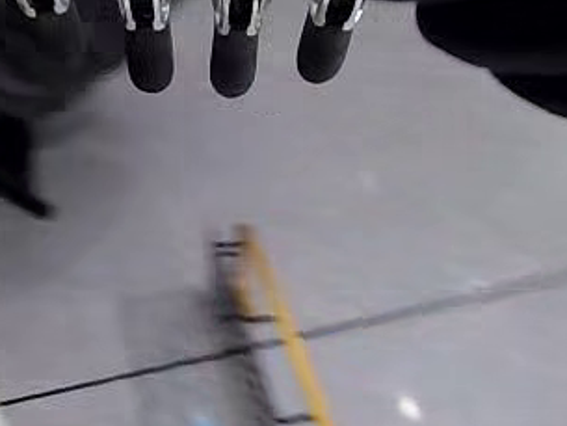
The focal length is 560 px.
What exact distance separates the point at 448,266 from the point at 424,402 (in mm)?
206

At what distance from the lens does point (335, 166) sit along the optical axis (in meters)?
0.92

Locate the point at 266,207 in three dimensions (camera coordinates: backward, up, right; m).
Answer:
(-0.849, 0.010, -0.026)

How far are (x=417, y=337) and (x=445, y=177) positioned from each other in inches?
11.83

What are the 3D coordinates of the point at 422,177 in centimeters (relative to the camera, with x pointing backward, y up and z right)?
(-91.0, 5.8, 22.3)

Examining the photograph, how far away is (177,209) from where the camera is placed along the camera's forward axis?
0.83 metres

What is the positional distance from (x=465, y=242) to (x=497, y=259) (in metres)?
0.05

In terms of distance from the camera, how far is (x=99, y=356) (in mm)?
670

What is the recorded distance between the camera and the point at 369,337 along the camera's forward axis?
71.4cm

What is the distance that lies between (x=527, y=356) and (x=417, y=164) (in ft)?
1.11

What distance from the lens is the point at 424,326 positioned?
0.73 meters

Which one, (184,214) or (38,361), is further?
(184,214)

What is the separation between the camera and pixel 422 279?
0.78 metres

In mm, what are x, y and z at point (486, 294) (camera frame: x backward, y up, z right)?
(-772, -106, 267)

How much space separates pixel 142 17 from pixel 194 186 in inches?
27.54

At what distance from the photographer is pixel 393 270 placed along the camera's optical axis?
2.581 ft

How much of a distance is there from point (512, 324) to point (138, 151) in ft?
1.98

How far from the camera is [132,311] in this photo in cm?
71.3

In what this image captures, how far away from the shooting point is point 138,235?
2.611 ft
